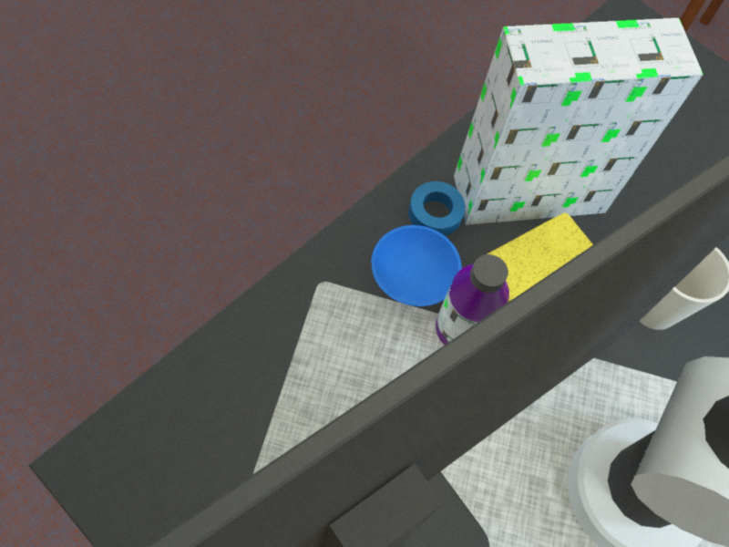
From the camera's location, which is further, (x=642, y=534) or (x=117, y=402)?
(x=117, y=402)

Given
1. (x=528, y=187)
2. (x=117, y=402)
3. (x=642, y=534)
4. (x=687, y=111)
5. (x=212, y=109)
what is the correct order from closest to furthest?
(x=642, y=534), (x=117, y=402), (x=528, y=187), (x=687, y=111), (x=212, y=109)

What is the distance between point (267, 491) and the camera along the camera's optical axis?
22.4cm

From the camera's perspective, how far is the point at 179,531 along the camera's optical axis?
0.217 metres

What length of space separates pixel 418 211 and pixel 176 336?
93.6 cm

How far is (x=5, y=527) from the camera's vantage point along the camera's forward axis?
1.389 metres

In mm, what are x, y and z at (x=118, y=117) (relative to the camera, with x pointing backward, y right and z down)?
(-1815, -591, -376)

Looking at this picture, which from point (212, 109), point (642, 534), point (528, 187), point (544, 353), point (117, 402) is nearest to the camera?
point (544, 353)

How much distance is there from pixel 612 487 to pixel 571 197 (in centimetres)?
29.5

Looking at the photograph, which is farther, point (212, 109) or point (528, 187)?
point (212, 109)

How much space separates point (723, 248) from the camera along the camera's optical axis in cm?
81.6

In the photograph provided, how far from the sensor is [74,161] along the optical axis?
1.750 meters

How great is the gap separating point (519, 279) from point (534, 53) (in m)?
0.224

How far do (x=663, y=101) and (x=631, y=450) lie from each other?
0.980 feet

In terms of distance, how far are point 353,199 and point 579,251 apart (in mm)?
1044

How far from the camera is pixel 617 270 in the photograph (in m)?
0.303

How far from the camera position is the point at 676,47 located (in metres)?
0.634

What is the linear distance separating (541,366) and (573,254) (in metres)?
0.360

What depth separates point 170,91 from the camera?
1861 mm

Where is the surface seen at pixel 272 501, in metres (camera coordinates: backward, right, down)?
(-0.237, -0.029, 0.072)

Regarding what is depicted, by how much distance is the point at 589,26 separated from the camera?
63.7 cm

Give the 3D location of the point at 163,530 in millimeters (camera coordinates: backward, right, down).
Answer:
(-643, -171, 219)

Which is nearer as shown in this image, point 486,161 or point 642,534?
point 642,534
